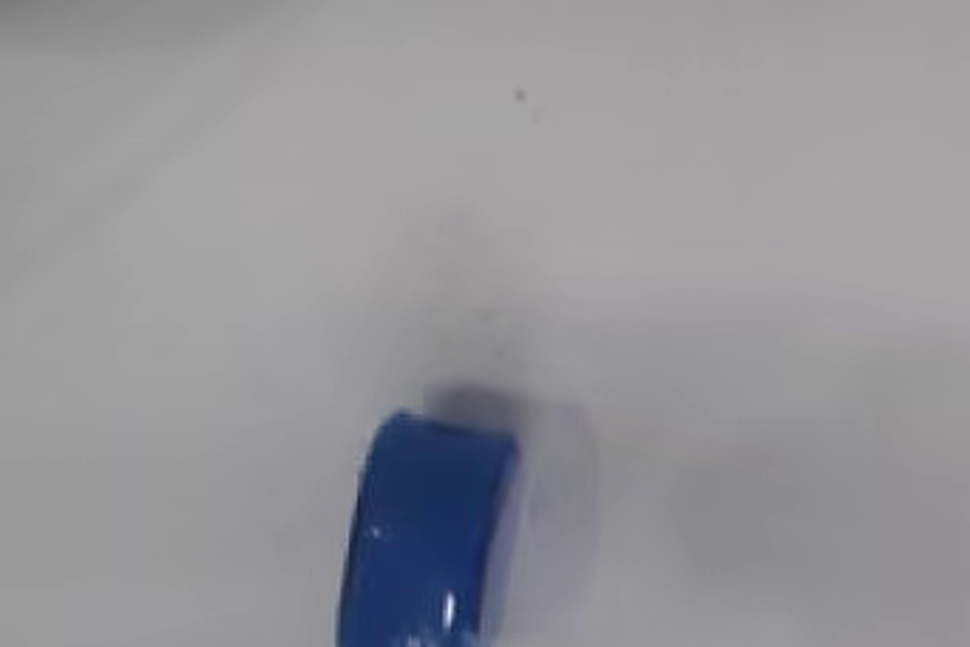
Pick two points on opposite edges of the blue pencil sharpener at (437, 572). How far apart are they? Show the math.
Physical size ≈ 2.1 cm
Endpoints: (346, 557), (500, 583)
Apparent size = √((500 − 346)² + (583 − 557)²) = 156 px
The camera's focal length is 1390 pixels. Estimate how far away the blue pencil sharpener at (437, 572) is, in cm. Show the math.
Distance = focal length × physical size ÷ apparent size = 1390 × 2.1 ÷ 156 = 18.7 cm
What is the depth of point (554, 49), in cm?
20.0
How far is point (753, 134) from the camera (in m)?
0.201
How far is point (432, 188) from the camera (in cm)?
20.5
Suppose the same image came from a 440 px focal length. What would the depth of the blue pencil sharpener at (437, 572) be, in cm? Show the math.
Distance = focal length × physical size ÷ apparent size = 440 × 2.1 ÷ 156 = 5.9 cm
